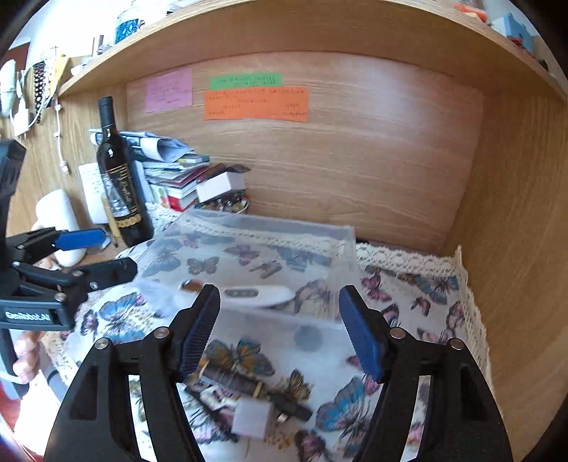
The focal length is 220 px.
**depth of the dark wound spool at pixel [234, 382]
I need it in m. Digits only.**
0.177

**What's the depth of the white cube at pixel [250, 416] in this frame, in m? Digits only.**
0.132

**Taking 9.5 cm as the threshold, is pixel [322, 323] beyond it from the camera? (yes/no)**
Yes.

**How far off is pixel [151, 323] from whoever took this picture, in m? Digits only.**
0.229

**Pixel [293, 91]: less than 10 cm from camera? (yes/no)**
No.

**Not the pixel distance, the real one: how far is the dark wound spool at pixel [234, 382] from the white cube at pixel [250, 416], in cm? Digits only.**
4.9

